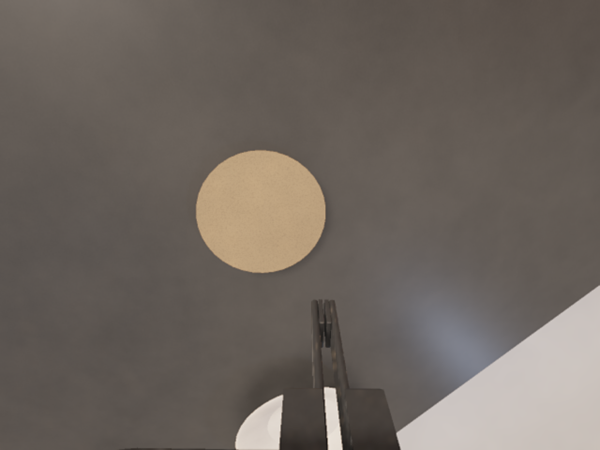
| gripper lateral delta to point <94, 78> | 133 mm left |
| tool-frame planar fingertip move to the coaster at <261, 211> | 42 mm left, 32 mm up |
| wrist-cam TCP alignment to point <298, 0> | 14 mm left, 158 mm up |
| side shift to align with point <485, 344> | 190 mm right |
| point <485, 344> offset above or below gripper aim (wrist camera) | 135 mm down |
